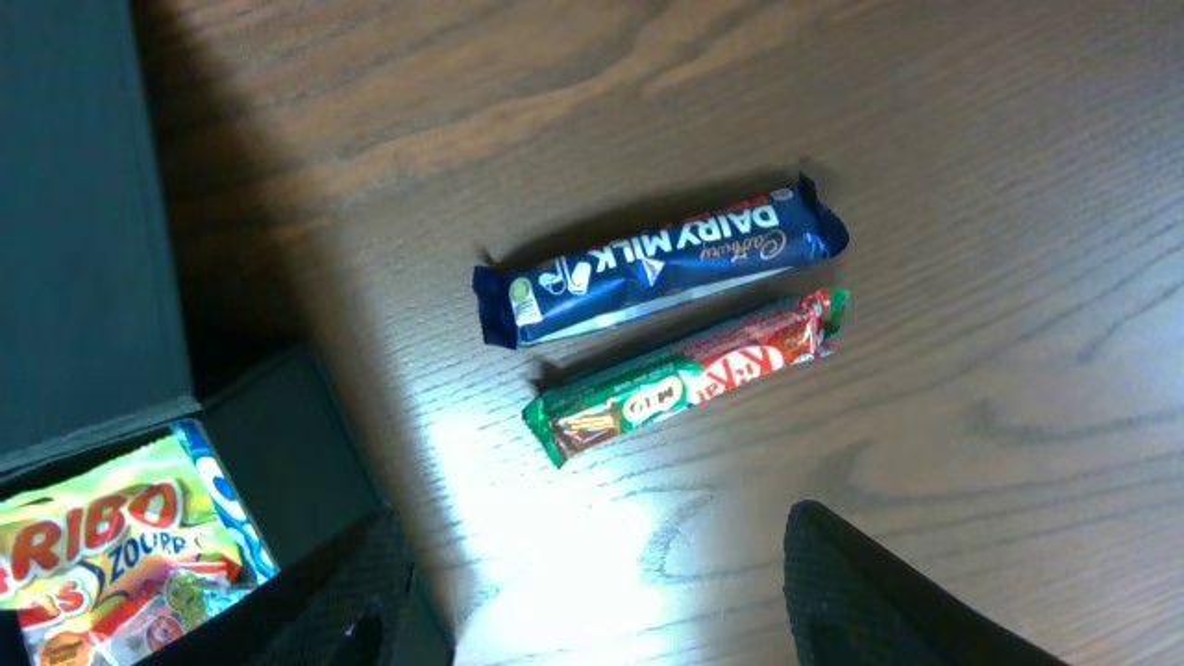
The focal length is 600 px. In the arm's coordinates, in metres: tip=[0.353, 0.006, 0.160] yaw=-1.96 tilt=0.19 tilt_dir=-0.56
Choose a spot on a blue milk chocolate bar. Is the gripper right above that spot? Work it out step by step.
Blue milk chocolate bar: at (598, 287)
Spot straight below the gripper: (576, 328)
Error right in the picture ≈ 0.008 m
Error up in the picture ≈ 0.016 m
Picture right, in the arm's axes = (cos(yaw), sin(yaw)) = (cos(-1.96), sin(-1.96)) = (-0.379, -0.925)
Picture up, in the arm's axes = (-sin(yaw), cos(yaw)) = (0.925, -0.379)
Move = error right · picture right + error up · picture up = 0.008 · (-0.379, -0.925) + 0.016 · (0.925, -0.379) = (0.012, -0.013) m
Goal = tip + move = (0.353, 0.006) + (0.012, -0.013) = (0.365, -0.007) m
Length of the move = √(0.012² + (-0.013)²) = 0.018 m
Lined up (within 0.02 m)? 0.018 < 0.02, so yes
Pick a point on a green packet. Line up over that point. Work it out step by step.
Green packet: at (635, 394)
Spot straight below the gripper: (576, 328)
Error right in the picture ≈ 0.025 m
Error up in the picture ≈ -0.029 m
Picture right, in the arm's axes = (cos(yaw), sin(yaw)) = (cos(-1.96), sin(-1.96)) = (-0.379, -0.925)
Picture up, in the arm's axes = (-sin(yaw), cos(yaw)) = (0.925, -0.379)
Move = error right · picture right + error up · picture up = 0.025 · (-0.379, -0.925) + (-0.029) · (0.925, -0.379) = (-0.036, -0.012) m
Goal = tip + move = (0.353, 0.006) + (-0.036, -0.012) = (0.317, -0.006) m
Length of the move = √((-0.036)² + (-0.012)²) = 0.038 m
Lined up to begin with (within 0.02 m)? 0.038 ≥ 0.02, so no
